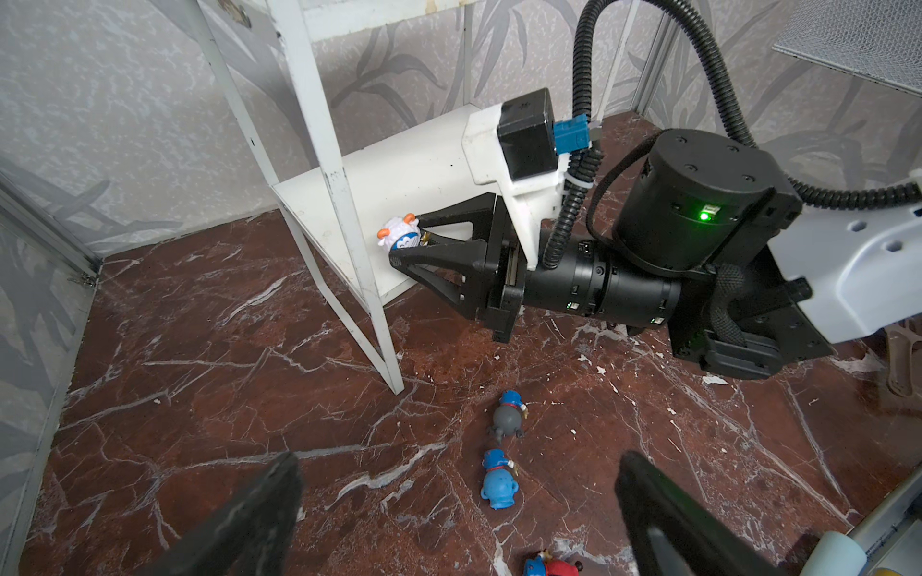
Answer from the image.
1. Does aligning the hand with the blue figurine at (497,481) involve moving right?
Yep.
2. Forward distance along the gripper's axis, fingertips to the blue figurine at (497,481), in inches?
5.3 inches.
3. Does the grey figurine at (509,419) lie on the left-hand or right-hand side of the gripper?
Right.
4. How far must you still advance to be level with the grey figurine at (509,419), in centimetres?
18.3 centimetres.
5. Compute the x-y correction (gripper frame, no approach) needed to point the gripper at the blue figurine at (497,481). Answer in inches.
1.5 inches right / 8.0 inches down.
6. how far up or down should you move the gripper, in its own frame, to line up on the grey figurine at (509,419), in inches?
7.1 inches down.
